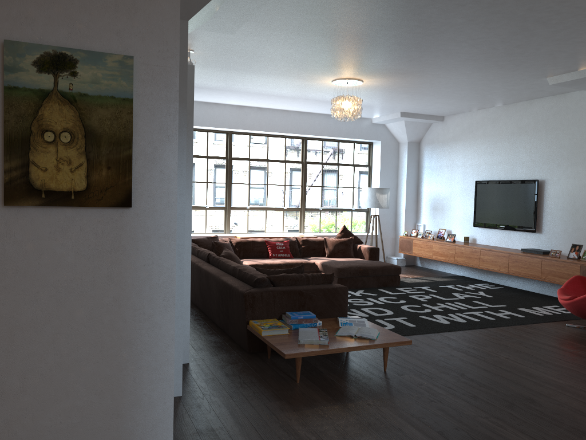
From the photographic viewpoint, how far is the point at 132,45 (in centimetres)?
204

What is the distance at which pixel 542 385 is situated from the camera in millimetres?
3887

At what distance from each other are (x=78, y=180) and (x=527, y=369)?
3.87 metres

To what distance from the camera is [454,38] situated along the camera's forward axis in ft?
16.5

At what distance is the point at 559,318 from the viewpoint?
6.10m

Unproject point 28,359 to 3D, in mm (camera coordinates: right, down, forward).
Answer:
(-1018, 536, 1952)

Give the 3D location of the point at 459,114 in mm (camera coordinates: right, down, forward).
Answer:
(3092, -1964, 9439)

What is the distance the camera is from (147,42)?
206 centimetres

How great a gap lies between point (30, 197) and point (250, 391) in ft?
7.41

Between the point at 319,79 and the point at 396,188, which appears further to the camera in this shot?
the point at 396,188

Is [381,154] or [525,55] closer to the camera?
[525,55]

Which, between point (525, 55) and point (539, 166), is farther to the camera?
point (539, 166)

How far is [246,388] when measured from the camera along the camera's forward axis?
3674 mm

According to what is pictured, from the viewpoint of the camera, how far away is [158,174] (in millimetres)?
2107

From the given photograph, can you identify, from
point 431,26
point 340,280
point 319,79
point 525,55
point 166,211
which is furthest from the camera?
point 340,280

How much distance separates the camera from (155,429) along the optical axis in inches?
85.2

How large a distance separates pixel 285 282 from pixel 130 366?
2710mm

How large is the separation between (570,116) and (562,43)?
263 cm

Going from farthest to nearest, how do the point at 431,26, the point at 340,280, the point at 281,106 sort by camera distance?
the point at 281,106 > the point at 340,280 > the point at 431,26

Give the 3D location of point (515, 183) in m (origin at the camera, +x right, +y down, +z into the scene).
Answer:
(3.57, -0.58, 8.14)

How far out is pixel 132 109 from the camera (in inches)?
79.6

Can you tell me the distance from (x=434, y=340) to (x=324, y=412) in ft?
6.98

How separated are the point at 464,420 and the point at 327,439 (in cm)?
94
